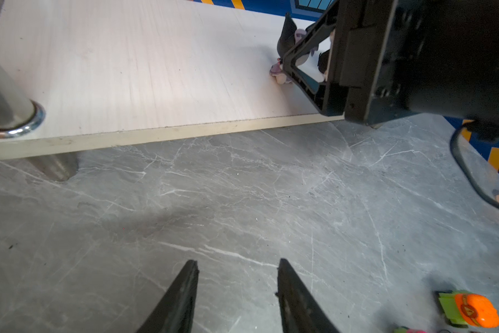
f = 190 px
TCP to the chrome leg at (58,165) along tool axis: 2.9 in
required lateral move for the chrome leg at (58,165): left
